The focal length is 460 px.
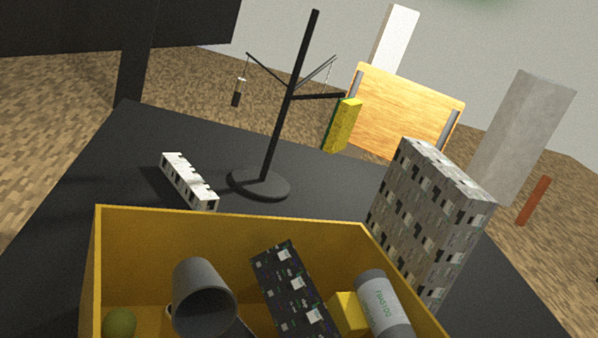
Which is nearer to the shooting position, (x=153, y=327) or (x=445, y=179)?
(x=153, y=327)

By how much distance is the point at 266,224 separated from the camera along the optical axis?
678 millimetres

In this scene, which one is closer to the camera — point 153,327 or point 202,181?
point 153,327

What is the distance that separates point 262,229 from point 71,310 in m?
0.282

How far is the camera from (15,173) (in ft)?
6.176

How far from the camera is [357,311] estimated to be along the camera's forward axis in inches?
24.00

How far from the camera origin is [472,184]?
0.700m

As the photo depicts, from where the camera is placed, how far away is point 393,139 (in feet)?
5.847

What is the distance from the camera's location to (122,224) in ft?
1.950

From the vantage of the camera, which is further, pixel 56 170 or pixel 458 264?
pixel 56 170

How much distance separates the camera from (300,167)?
1.301m

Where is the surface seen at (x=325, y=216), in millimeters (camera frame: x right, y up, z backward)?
(63, -113, -1095)

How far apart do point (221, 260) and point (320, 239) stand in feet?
0.518

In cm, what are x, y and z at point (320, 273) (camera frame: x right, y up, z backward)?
(3.6, -17.5, -77.0)

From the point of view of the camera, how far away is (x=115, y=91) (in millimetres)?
2694

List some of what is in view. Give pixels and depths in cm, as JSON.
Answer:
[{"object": "block", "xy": [348, 315], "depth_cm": 59.8}, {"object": "sponge", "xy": [340, 124], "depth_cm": 89.5}, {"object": "ball", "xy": [119, 323], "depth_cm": 58.6}, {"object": "box", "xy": [428, 218], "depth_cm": 71.4}]

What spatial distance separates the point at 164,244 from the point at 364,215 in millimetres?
640

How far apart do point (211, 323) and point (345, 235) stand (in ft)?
0.903
